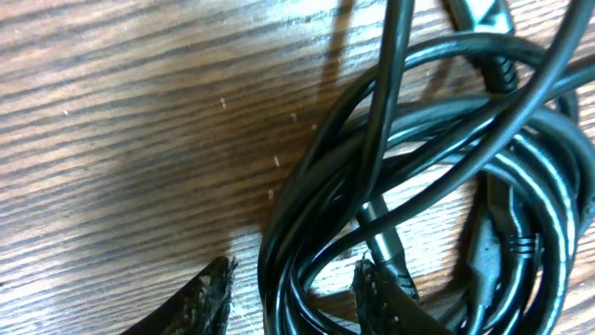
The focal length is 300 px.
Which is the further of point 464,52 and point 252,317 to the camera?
point 252,317

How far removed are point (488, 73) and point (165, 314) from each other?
10.3cm

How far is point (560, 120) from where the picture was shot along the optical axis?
0.07 m

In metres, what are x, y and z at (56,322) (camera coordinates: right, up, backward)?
(-0.085, -0.054, -0.105)

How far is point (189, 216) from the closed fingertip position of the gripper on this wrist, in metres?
0.04

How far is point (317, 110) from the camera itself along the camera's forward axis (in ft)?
0.29

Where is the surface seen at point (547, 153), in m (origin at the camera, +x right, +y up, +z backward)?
(0.064, 0.004, -0.077)

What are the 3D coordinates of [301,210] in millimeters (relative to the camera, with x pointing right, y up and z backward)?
(1, -12, -82)

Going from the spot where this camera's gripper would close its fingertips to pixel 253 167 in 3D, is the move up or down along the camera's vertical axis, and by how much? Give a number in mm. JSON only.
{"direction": "up", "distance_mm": 34}

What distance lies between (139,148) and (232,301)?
0.203 ft

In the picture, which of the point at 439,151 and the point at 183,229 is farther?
the point at 183,229

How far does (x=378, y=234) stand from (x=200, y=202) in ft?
0.19

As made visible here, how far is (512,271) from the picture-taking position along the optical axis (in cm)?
9.4

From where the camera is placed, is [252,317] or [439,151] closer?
[439,151]

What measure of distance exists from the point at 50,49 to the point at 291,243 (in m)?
0.08

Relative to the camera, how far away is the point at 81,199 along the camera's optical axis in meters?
0.09

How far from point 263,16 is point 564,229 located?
3.93 inches

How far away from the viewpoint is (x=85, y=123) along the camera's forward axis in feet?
0.28

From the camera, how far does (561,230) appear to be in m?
0.08

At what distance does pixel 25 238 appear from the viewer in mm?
94

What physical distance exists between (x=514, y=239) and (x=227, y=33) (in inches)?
4.04

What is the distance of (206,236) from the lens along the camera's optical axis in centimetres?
9.9

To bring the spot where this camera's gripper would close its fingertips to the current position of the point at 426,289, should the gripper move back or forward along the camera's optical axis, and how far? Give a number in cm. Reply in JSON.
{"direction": "forward", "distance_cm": 1.8}

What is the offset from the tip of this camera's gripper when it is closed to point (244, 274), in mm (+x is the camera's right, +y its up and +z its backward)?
(-18, -3, -10)

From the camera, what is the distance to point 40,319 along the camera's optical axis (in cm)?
10.4
